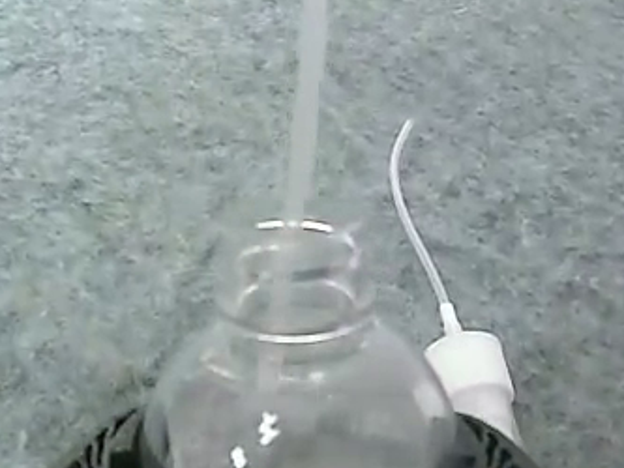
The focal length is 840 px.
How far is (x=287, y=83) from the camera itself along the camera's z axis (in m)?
0.303

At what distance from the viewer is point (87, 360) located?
0.724 feet

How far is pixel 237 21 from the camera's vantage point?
0.319m

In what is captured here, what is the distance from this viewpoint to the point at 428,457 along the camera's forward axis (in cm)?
12.0

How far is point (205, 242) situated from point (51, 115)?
0.072m

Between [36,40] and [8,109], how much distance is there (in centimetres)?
3.6

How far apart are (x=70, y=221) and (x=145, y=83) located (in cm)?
6.5

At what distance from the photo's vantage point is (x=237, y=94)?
0.968 ft

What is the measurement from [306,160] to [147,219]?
0.188ft

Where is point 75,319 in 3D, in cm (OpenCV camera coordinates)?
(-6.3, 2.3, 22.8)

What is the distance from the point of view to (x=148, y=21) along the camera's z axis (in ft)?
1.029

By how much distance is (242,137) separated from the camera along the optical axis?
282 mm

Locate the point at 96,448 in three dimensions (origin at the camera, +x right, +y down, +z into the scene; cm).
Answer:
(-2.9, 2.9, 11.3)

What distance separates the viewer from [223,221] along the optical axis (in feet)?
0.843

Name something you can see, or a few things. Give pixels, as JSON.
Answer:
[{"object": "open-necked bottle", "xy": [291, 375]}]
